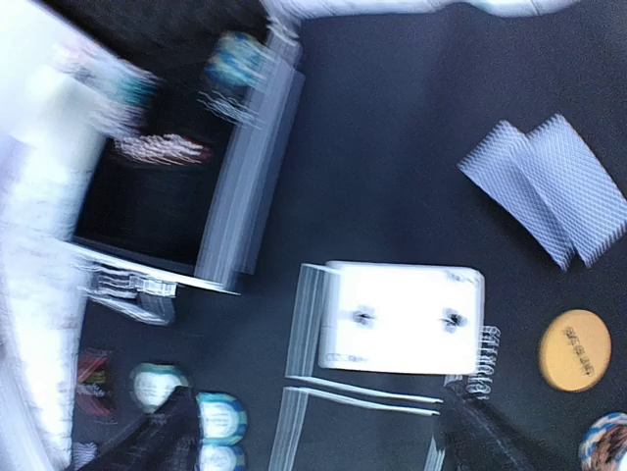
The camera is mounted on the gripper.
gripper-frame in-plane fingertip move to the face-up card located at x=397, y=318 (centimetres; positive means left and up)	(-4.8, -4.1)
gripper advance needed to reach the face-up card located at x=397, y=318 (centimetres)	9.0
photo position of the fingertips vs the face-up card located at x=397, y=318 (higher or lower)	lower
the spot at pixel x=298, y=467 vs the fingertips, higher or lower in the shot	lower
